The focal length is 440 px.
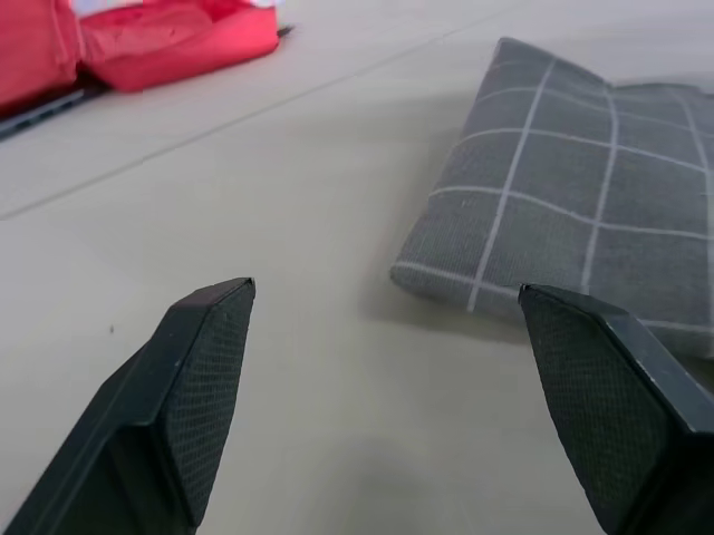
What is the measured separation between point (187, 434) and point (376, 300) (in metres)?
0.104

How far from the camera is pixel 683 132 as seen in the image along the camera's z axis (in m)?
0.190

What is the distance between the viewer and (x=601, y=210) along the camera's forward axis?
15.7 centimetres

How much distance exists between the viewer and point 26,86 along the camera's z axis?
1.279 feet

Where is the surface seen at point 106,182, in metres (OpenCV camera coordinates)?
(-0.158, -0.055, 0.281)

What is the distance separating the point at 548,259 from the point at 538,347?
5.6cm

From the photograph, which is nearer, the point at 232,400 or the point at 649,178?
the point at 232,400

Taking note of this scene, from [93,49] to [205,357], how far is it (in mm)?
481

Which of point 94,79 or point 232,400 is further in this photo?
point 94,79

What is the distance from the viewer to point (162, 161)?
0.294 m

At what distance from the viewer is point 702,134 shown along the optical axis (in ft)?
0.617

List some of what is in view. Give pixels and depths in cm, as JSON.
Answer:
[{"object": "pouch", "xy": [580, 223], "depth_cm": 15.3}]

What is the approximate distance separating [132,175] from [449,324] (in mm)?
234

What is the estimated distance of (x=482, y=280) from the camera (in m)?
0.138

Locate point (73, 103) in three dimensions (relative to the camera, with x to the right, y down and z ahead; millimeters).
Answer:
(-262, -156, 411)

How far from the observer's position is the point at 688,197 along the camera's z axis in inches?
6.15

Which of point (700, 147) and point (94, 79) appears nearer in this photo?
point (700, 147)

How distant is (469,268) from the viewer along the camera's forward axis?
0.141m
